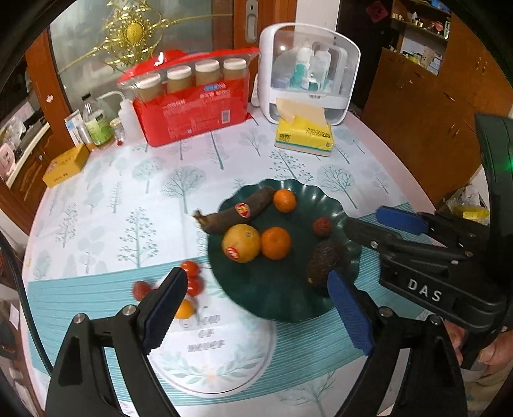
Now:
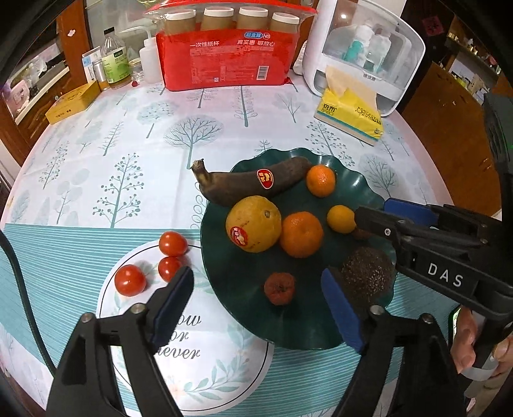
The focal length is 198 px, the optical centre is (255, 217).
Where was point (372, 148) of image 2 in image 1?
[328, 159]
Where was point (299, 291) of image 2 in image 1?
[284, 282]
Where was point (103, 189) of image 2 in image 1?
[122, 240]
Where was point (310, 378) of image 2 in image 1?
[308, 347]
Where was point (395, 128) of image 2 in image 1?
[349, 131]
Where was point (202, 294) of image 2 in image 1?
[217, 299]
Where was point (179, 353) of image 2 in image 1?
[208, 345]
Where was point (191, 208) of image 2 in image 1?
[195, 241]
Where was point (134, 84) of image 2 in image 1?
[119, 143]
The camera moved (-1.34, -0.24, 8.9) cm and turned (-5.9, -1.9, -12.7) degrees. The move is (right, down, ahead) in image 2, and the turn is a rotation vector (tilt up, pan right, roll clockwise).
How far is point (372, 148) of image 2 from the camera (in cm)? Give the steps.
Match in image 1: (328, 159)
Lens distortion: too large to triangulate
Estimated depth ≈ 32.5 cm
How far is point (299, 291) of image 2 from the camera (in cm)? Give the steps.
Match in image 1: (284, 282)
Lens distortion: small
Without the rotation = (284, 282) rotated by (5.9, 1.9, 12.7) degrees = (277, 266)
Shift in y = 266 − 291 = -25 px
Pixels from centre = 266 − 217 = 49 px
Depth = (focal length × move down − pixels from centre × move ahead) / shift = (198 × (-0.24) − 49 × 8.9) / (-25) = (-47.52 − 436.1) / (-25) = -483.62 / (-25) = 19.3 cm
